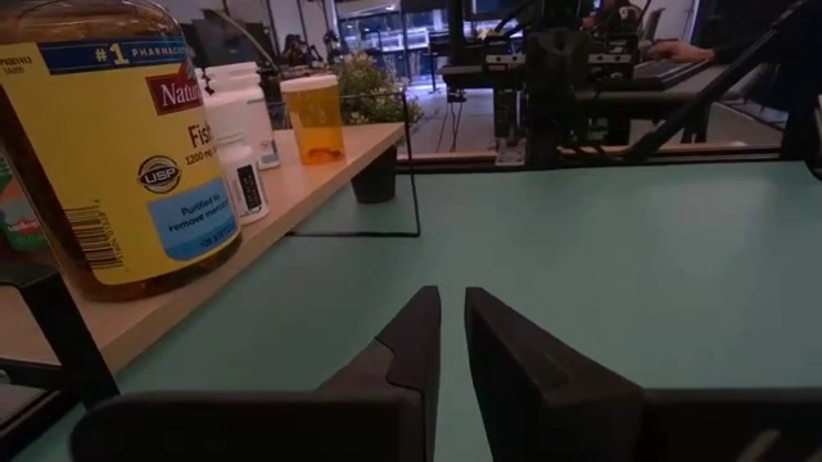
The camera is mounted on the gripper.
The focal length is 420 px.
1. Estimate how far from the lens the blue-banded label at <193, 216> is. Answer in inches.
Roughly 6.8 in from the viewpoint.
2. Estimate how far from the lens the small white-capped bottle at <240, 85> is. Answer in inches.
Roughly 12.9 in from the viewpoint.
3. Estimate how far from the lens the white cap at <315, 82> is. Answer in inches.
Roughly 12.9 in from the viewpoint.
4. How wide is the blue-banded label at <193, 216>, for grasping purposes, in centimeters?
Just about 3.4 cm.
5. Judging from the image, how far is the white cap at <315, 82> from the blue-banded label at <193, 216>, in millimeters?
Somewhere around 194 mm.
